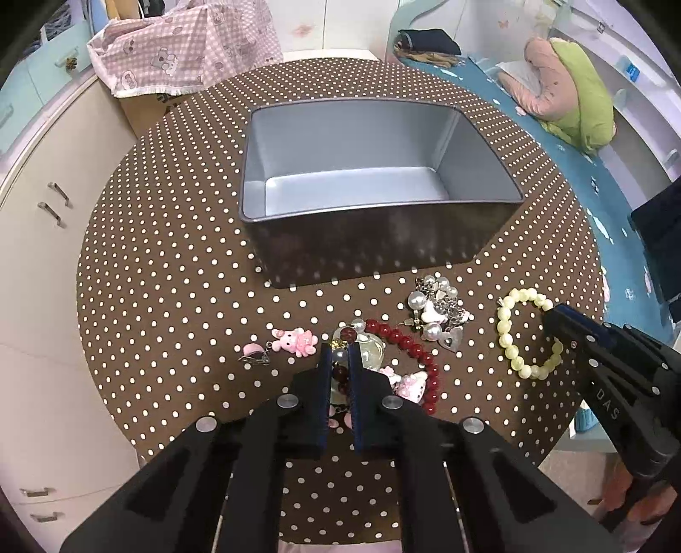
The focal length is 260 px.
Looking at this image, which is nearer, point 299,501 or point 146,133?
point 299,501

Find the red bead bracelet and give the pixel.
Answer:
(408,345)

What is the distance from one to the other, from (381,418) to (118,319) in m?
0.191

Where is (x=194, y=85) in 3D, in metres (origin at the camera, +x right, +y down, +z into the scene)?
(-0.463, -0.630, 0.547)

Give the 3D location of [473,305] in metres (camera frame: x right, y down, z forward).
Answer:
(0.087, 0.013, 0.160)

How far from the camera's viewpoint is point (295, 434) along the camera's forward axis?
0.062 meters

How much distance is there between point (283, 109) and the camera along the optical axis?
0.134 metres

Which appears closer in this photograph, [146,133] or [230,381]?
[230,381]

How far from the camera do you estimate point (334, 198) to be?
0.184m

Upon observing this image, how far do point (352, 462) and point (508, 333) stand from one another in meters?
0.130

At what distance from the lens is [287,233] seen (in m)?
0.108

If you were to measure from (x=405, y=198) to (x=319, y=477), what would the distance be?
193mm

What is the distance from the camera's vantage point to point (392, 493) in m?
0.113

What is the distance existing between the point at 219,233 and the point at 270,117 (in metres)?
0.088

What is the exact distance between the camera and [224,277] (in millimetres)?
159

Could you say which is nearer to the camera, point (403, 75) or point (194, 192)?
point (194, 192)

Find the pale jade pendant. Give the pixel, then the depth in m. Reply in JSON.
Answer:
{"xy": [370, 353], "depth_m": 0.138}

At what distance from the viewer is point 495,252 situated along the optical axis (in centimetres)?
17.7

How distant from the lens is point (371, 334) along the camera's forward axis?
14.6cm
